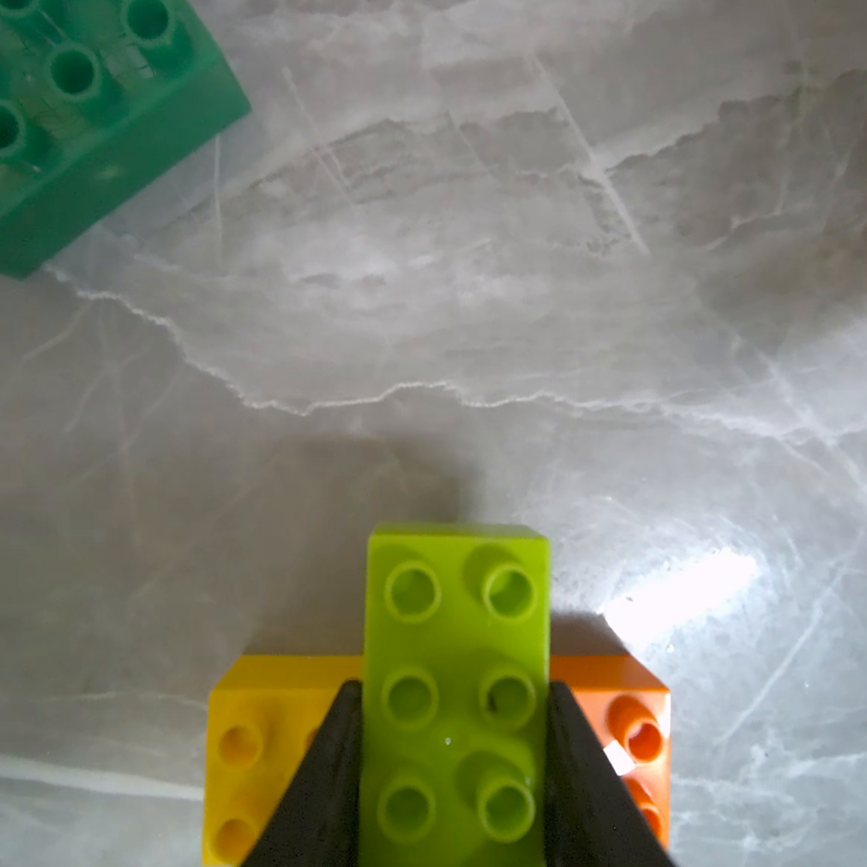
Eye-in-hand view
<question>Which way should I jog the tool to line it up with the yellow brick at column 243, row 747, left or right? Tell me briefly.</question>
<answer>Should be left.</answer>
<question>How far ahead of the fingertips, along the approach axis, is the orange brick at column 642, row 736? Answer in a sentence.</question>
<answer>I'd say 0.006m.</answer>
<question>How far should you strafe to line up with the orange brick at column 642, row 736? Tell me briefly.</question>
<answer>0.041m to the right or so.</answer>
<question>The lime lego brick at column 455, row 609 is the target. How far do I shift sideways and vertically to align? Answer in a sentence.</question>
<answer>Go 0.001m to the right and 0.025m up.</answer>
